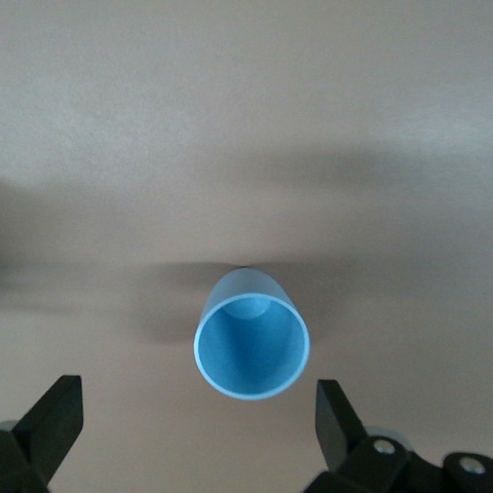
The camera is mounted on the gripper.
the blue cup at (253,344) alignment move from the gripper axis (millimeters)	34 right, 32 down
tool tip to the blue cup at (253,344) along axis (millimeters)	169
